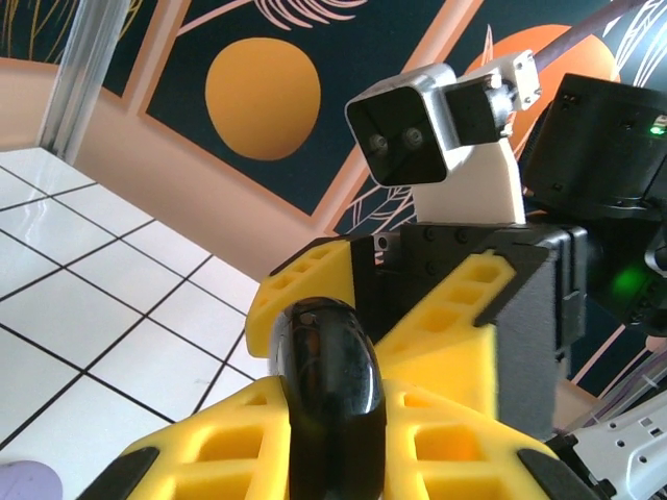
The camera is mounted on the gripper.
**The spot at pixel (235, 71) is how far from the camera?
A) 123.1 cm B) 501.1 cm C) 248.3 cm D) 61.0 cm**
D) 61.0 cm

**The spot at pixel (369, 397) is how far from the camera?
A) 7.4 cm B) 12.3 cm**
A) 7.4 cm

**The spot at pixel (336, 430) is how far from the camera?
A) 7.0 cm B) 1.6 cm C) 0.8 cm D) 3.4 cm**
A) 7.0 cm

**The spot at pixel (193, 278) is how far from the camera?
A) 113.0 cm B) 55.0 cm C) 38.4 cm D) 78.8 cm**
B) 55.0 cm

**The spot at pixel (601, 359) is how far from the camera?
A) 138.0 cm B) 34.0 cm C) 68.5 cm**
C) 68.5 cm

**The spot at pixel (117, 277) is how far from the camera?
A) 24.0 cm B) 46.9 cm**
B) 46.9 cm

**Depth estimate for the spot at pixel (639, 452), please.
A) 35.4 cm B) 165.3 cm C) 76.5 cm**
A) 35.4 cm

